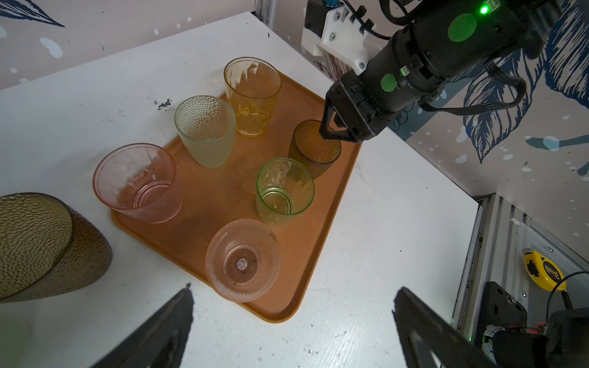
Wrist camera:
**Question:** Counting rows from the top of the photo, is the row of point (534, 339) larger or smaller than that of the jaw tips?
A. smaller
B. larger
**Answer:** B.

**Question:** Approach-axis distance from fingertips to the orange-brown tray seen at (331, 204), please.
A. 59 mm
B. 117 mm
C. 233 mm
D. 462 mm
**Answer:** C.

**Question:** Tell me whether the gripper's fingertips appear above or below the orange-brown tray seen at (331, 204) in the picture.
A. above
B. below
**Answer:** B.

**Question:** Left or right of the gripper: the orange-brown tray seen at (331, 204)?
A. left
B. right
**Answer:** B.

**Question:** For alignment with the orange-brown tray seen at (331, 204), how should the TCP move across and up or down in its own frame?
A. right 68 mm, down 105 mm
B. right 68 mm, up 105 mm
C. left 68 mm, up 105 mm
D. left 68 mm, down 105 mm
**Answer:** A.

